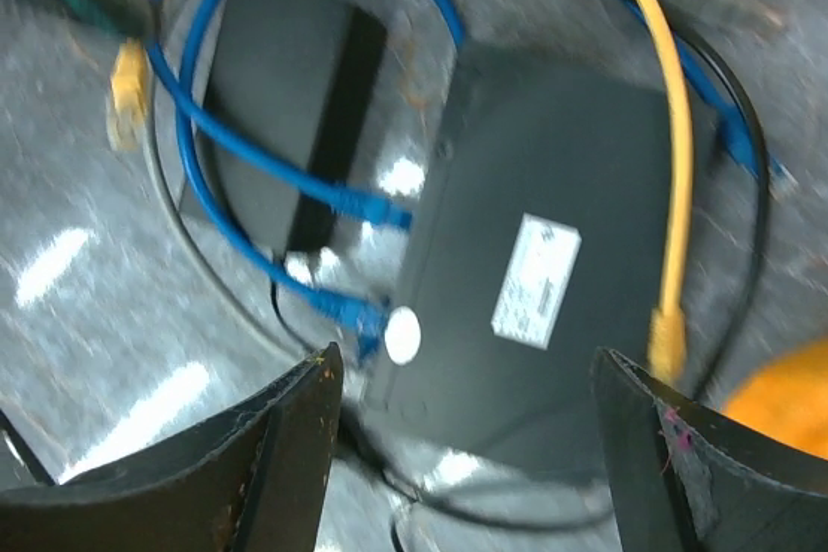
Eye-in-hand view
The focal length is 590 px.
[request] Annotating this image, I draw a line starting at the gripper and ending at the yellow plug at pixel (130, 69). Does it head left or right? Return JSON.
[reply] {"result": "left"}
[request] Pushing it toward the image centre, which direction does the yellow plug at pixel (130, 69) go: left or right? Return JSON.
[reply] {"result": "right"}
